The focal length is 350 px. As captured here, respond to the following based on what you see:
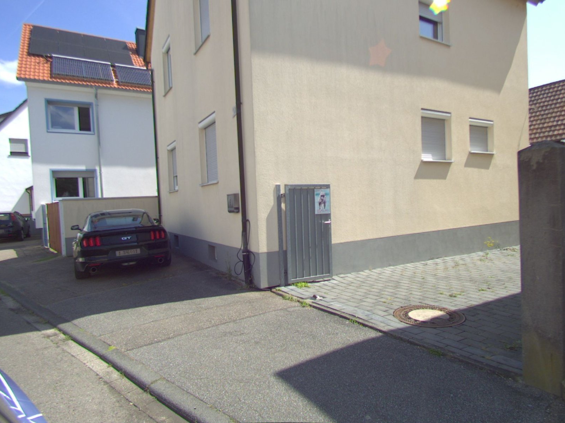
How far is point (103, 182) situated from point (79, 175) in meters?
0.97

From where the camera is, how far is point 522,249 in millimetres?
8677

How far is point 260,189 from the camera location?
5530 millimetres

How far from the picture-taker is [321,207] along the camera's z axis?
19.6 feet

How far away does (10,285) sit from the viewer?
731cm

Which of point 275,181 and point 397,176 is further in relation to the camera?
point 397,176

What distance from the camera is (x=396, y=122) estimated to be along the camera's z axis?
708 cm

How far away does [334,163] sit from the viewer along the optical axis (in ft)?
20.6

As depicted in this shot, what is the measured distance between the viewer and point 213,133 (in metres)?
7.42

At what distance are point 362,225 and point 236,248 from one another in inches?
94.2

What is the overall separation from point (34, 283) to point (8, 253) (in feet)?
23.1

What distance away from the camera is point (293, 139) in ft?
19.1

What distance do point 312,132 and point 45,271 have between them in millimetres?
7122

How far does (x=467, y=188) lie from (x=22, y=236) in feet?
63.7

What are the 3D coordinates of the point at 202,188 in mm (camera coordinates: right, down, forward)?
(-1801, -505, 7984)

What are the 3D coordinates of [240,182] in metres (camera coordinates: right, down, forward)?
(-0.72, -0.49, 6.05)

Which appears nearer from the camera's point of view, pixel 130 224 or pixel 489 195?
pixel 130 224

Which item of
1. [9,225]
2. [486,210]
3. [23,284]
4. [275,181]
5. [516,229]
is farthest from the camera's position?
[9,225]

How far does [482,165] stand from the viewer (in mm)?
8603

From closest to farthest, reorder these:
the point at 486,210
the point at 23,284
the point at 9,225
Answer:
the point at 23,284
the point at 486,210
the point at 9,225

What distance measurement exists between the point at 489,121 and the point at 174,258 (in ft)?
28.4

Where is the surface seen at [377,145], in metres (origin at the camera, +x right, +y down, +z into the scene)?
(1.84, -1.25, 6.81)

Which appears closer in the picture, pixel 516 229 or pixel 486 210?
pixel 486 210
